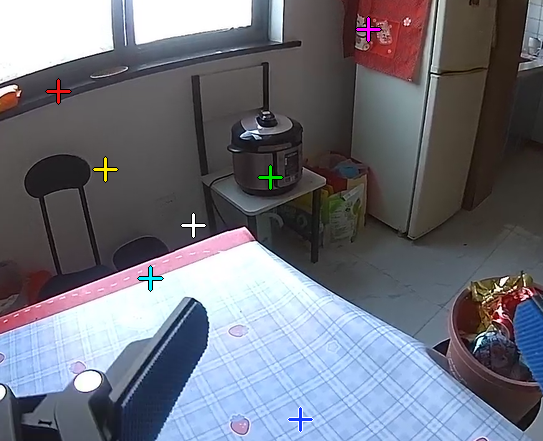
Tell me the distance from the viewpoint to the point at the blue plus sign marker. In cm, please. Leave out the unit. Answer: 44
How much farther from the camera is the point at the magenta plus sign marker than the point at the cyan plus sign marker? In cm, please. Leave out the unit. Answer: 87
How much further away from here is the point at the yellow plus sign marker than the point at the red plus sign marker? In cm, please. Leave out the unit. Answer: 25
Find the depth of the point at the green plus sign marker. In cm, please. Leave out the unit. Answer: 140
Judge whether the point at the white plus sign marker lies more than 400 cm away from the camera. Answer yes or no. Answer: no
